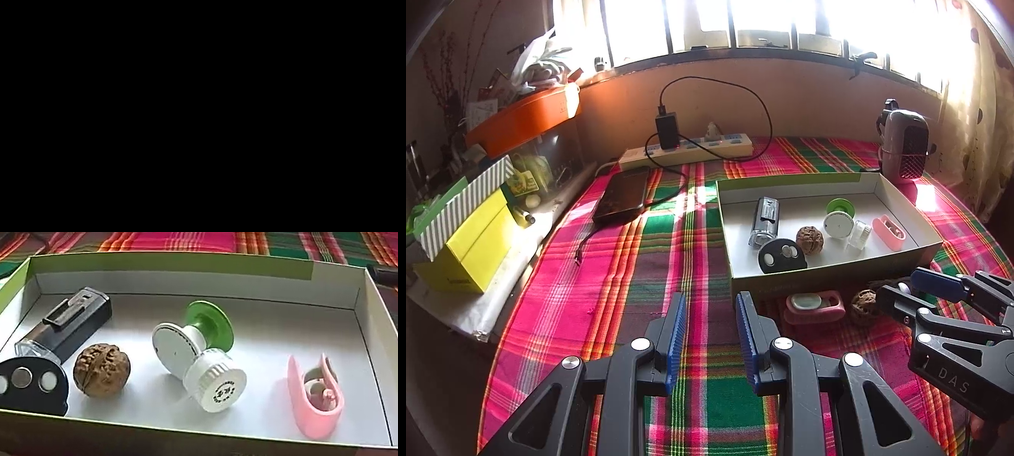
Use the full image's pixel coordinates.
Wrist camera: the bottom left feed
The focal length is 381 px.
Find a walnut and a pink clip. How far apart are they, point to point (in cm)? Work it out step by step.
Walnut: at (101, 369), depth ≈ 18.7 cm
Pink clip: at (316, 396), depth ≈ 17.3 cm
Gap across the image ≈ 10.5 cm
Depth gap = 18.7 − 17.3 = 1.4 cm
Distance = √(gap across the image² + depth gap²) = √(10.5² + 1.4²) = 10.6 cm
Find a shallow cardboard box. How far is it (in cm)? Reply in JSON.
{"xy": [175, 440], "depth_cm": 14.2}
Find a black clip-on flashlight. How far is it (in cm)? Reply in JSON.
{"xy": [70, 322], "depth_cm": 21.9}
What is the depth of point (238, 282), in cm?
24.4
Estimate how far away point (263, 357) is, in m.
0.213
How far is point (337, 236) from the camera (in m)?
0.347
